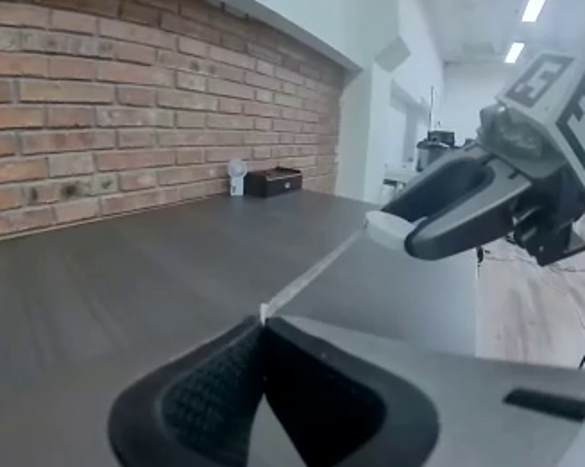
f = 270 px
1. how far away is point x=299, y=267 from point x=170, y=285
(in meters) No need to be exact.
0.23 m.
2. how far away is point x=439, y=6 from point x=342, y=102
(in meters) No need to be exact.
3.19 m.
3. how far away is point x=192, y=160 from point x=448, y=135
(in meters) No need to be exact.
3.00 m.
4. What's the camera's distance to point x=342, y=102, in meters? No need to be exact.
1.61 m.
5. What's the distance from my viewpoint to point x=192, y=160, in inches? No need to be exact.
32 in.
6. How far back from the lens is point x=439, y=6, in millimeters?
2814 mm.
